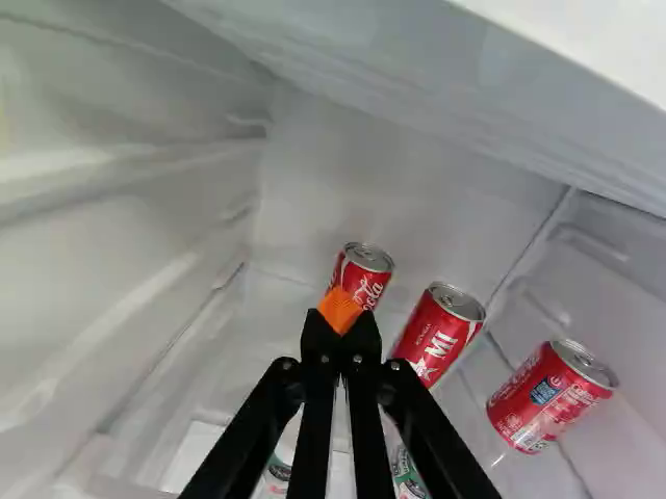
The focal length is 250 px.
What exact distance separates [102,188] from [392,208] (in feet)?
0.89

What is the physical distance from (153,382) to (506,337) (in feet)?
1.35

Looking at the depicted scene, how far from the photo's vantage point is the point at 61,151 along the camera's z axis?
0.280 ft

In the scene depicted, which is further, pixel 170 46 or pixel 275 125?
pixel 275 125

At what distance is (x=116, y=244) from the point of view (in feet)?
0.41

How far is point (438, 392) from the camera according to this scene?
17.82 inches

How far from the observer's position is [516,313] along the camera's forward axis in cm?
34.4

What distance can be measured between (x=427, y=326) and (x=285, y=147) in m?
0.25

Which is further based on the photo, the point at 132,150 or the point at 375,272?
the point at 375,272

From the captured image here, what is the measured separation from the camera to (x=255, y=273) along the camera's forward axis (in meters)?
0.37

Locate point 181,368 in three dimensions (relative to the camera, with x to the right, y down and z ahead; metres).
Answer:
(-0.158, 0.106, 0.241)

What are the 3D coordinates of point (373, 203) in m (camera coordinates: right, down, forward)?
(0.038, -0.072, 0.314)

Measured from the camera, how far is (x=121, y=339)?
14.5 cm

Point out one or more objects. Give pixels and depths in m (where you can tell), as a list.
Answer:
- fridge side wall (125,270): 0.137 m
- white ledge (437,94)
- red can (364,268): 0.228 m

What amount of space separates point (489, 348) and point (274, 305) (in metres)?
0.33

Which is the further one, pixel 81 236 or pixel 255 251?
pixel 255 251

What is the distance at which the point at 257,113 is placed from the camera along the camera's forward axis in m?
0.24

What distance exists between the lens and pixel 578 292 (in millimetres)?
273
